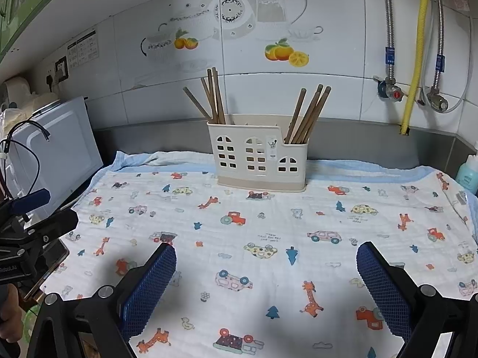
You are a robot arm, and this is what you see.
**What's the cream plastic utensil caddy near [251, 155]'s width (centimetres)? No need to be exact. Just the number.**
19

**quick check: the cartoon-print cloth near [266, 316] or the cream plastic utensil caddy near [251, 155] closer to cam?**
cartoon-print cloth

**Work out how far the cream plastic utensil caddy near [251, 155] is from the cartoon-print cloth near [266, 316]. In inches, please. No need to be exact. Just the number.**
11

